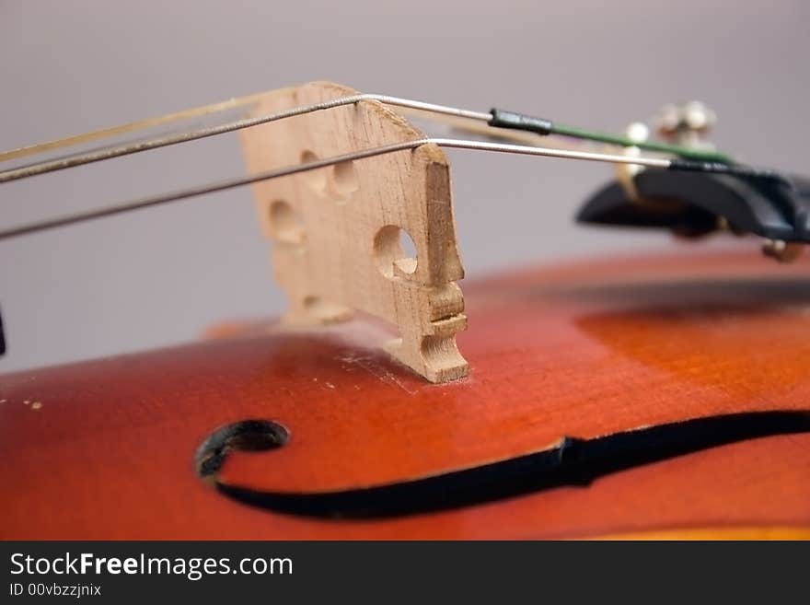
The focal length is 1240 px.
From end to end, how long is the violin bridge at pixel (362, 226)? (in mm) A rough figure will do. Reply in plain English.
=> Somewhere around 40 millimeters.
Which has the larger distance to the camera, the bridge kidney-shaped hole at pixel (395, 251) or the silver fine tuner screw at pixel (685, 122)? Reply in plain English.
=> I'd go with the silver fine tuner screw.
